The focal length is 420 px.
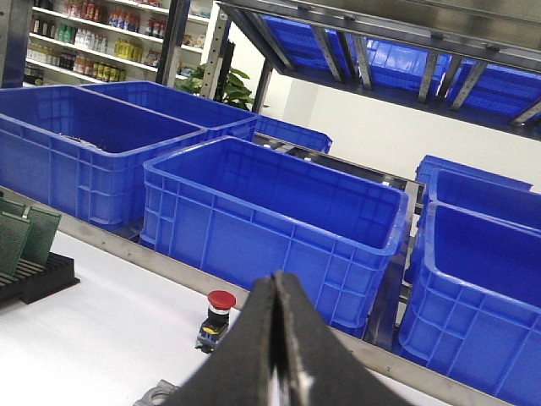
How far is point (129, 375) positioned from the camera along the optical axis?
483mm

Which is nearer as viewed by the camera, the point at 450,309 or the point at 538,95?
the point at 450,309

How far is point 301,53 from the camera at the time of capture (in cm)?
217.4

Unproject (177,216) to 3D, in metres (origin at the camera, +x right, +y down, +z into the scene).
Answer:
(-0.150, 0.038, 0.693)

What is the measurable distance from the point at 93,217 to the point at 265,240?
1.108 ft

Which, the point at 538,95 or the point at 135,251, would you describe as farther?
the point at 538,95

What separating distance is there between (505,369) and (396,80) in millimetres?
1771

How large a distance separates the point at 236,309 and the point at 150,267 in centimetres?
17.2

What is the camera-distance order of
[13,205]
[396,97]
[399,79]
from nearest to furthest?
[13,205], [399,79], [396,97]

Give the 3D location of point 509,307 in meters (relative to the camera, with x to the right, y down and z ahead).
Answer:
(0.308, 0.145, 0.535)

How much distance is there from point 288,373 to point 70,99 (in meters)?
1.171

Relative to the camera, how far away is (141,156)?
762 millimetres

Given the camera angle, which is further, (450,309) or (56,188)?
(56,188)

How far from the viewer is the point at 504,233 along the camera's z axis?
0.803 meters

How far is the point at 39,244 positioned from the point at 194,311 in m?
0.243

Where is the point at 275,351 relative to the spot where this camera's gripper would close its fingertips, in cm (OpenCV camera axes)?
(-0.1, 0.3, -2.4)

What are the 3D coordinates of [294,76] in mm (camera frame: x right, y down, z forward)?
(159, -694, 2479)

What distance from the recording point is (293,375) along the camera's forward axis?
0.230 feet

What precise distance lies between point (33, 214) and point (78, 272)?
0.380 ft

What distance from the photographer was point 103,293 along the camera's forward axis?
2.063 feet

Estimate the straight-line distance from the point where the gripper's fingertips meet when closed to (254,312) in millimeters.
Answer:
27

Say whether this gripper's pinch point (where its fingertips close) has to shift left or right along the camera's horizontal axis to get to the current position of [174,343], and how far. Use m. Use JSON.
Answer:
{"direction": "left", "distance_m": 0.127}

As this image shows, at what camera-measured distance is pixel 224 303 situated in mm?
542

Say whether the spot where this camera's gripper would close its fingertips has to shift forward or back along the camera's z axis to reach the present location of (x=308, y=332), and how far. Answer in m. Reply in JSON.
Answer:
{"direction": "back", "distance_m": 0.034}

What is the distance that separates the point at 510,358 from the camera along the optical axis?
1.819ft

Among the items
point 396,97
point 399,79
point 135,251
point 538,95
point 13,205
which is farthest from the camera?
point 396,97

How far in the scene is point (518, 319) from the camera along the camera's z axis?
53.6 cm
